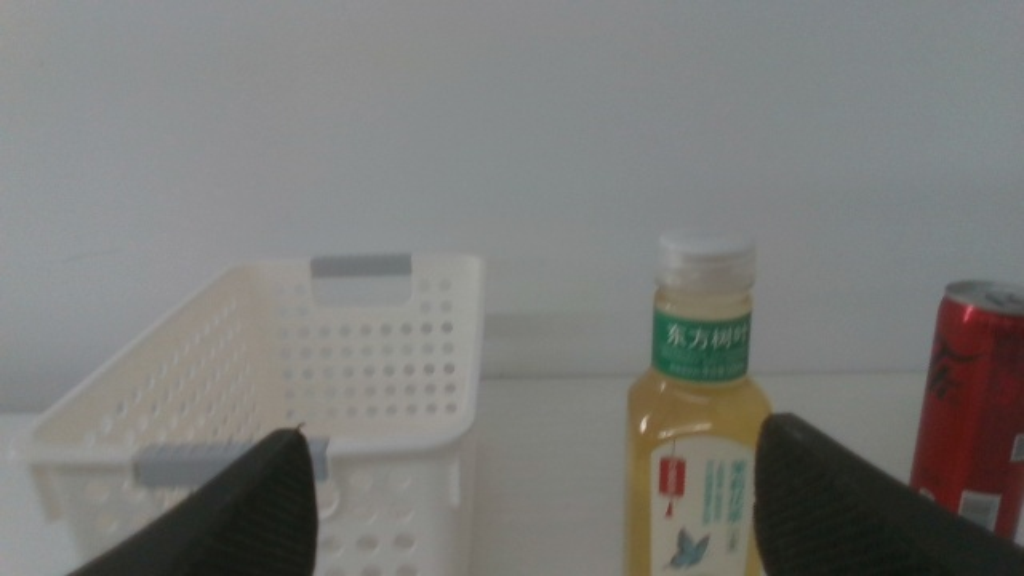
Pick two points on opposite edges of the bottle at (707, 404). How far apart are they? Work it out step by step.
Physical size ≈ 5.8 cm
Edge pixels: (629, 402), (768, 407)
Size in pixels = √((768 - 629)² + (407 - 402)²) = 139 px
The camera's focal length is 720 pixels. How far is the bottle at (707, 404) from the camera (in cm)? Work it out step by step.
Depth = focal length × physical size / size in pixels = 720 × 5.8 / 139 = 30.0 cm
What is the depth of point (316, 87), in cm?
57.0
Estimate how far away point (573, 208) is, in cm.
60.7
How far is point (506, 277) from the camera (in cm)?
62.9
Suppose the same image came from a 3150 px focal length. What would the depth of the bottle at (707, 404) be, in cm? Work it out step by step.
Depth = focal length × physical size / size in pixels = 3150 × 5.8 / 139 = 131.4 cm
